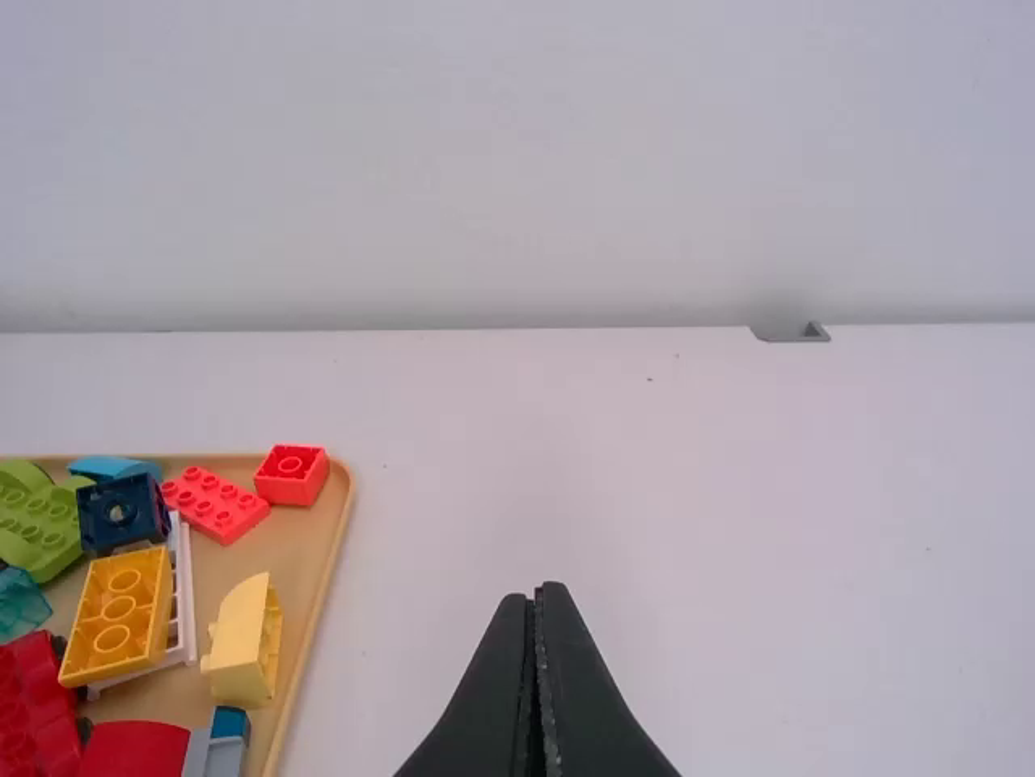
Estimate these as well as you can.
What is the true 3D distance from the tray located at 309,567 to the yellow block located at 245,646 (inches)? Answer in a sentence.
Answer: The segment joining the tray located at 309,567 and the yellow block located at 245,646 has a length of 2.9 inches.
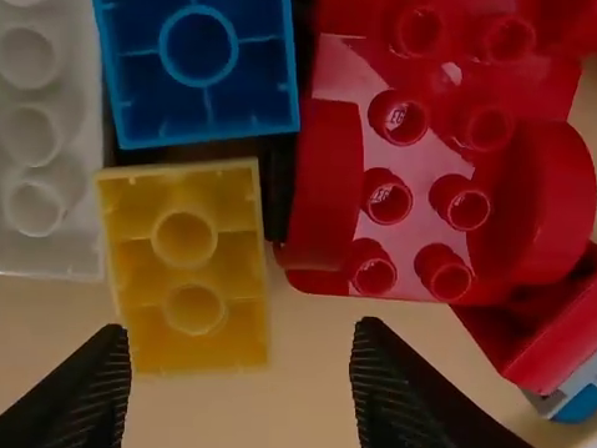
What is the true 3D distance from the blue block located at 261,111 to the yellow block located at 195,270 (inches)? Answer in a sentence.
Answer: The segment joining the blue block located at 261,111 and the yellow block located at 195,270 has a length of 1.4 inches.
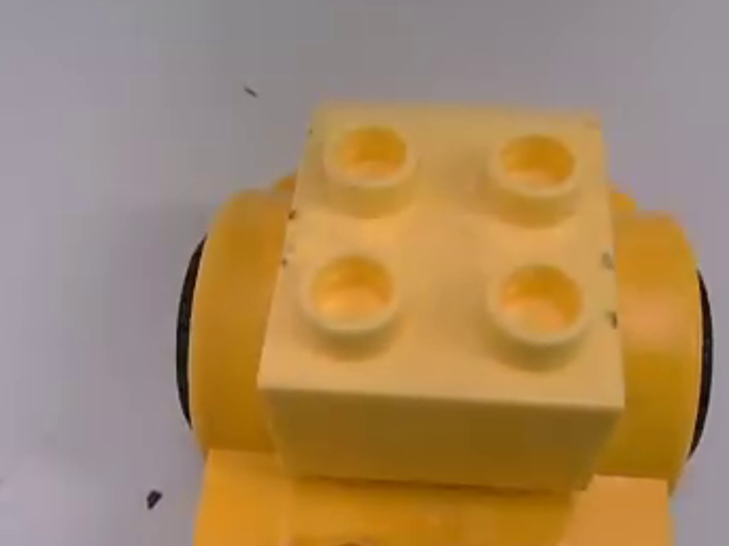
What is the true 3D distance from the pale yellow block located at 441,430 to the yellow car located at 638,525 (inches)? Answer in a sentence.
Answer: The segment joining the pale yellow block located at 441,430 and the yellow car located at 638,525 has a length of 1.1 inches.
